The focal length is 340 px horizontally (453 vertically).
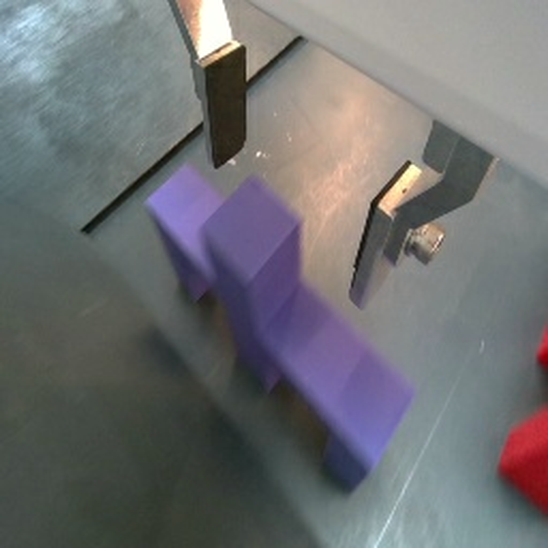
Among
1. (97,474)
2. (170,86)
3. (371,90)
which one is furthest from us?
(371,90)

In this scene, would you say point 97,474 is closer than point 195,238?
Yes

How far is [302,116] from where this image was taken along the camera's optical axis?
0.32m

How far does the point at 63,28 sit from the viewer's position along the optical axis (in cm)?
25.8

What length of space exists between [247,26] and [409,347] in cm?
27.4

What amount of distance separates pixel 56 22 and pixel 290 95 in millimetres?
200

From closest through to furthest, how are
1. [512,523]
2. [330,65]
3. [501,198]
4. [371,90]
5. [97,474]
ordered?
[97,474] < [512,523] < [501,198] < [371,90] < [330,65]

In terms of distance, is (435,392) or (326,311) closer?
(326,311)

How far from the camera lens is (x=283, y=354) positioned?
149mm

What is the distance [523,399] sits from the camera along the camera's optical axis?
7.81 inches

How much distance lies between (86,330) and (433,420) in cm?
20.4

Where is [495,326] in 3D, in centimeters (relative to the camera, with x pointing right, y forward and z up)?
(15.0, 21.8, -2.5)

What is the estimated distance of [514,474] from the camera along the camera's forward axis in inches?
6.86

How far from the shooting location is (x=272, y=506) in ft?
0.55

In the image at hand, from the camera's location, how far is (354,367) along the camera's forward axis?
14.4 centimetres

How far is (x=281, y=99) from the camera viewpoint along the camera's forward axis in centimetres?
32.9

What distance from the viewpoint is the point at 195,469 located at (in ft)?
0.52

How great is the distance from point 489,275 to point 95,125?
1.022ft

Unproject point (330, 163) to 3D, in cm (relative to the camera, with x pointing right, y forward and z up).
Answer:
(5.4, 28.8, 7.3)

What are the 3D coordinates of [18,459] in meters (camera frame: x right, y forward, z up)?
(-0.091, 0.121, -0.050)

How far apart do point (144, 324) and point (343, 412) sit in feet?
0.46

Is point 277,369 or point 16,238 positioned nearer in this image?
point 277,369

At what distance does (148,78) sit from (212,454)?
24.1 cm
